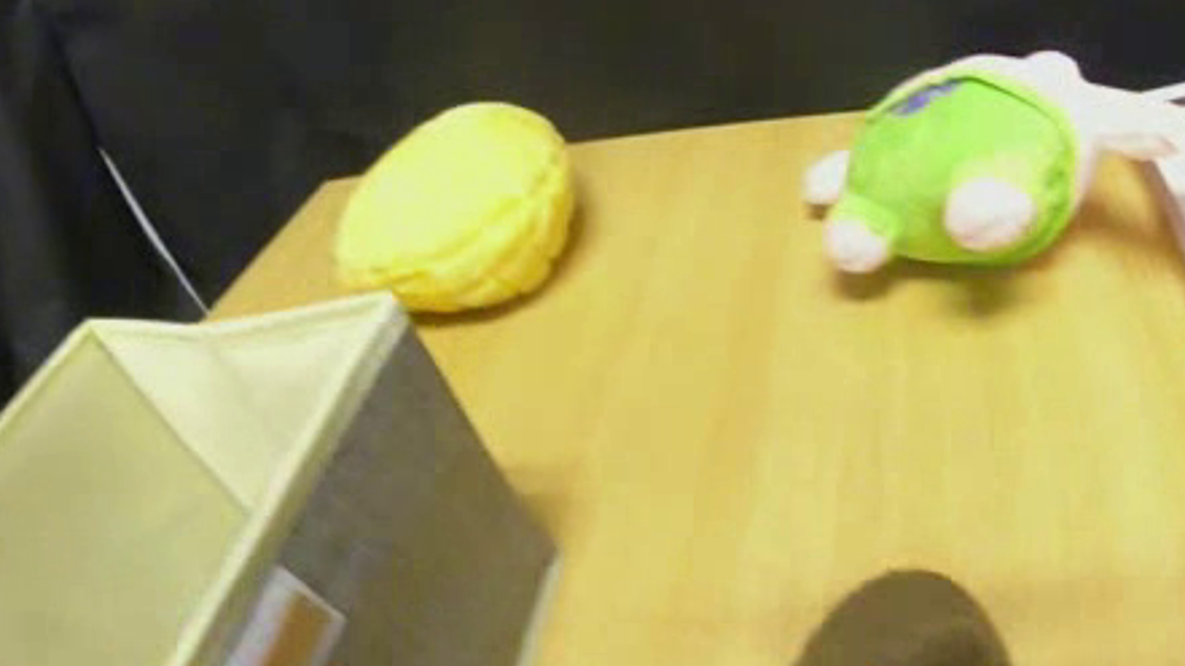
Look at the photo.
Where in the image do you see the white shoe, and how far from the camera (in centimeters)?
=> This photo doesn't show any white shoe.
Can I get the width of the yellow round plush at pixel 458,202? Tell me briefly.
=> Close to 15.0 cm.
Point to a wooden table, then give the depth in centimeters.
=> 984,460, 36.6 cm
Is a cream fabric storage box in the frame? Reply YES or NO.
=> YES.
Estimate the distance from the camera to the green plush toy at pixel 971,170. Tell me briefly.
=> Estimated at 38.2 cm.
